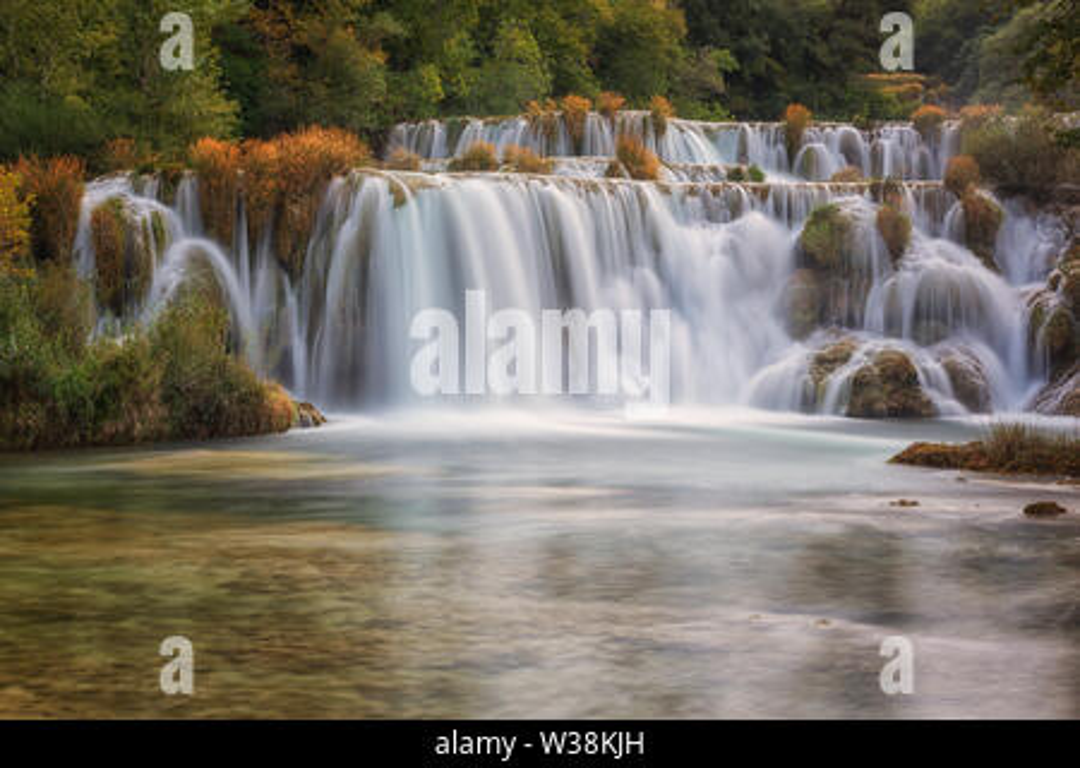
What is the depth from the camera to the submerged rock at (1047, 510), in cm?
1266.4
